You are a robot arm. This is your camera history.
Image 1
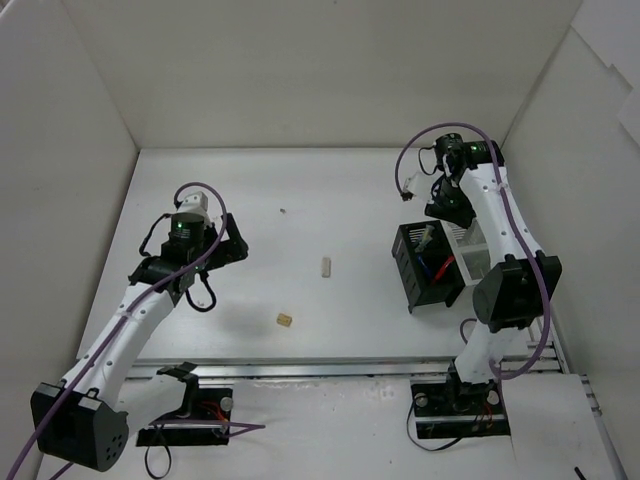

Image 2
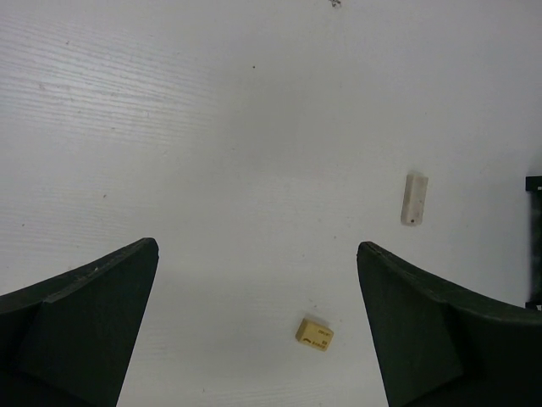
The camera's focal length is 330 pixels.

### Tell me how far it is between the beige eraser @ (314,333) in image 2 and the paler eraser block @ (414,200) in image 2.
about 178 millimeters

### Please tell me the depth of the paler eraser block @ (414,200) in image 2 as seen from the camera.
about 360 millimeters

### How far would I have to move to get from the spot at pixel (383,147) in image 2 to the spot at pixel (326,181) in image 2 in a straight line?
about 78 millimeters

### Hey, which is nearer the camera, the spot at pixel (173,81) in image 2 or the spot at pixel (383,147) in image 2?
the spot at pixel (173,81) in image 2

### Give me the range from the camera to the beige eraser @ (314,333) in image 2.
about 326 millimeters

